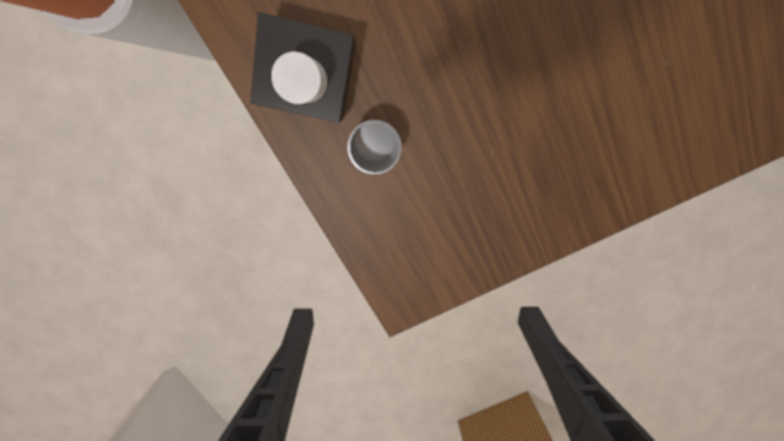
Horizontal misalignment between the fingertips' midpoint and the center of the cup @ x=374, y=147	0.026 m
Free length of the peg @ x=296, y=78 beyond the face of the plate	0.037 m
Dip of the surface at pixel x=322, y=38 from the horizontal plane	0 degrees
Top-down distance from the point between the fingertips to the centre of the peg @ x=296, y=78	0.103 m
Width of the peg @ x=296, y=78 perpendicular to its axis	0.034 m
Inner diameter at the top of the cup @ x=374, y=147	0.044 m
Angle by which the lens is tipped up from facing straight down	19 degrees
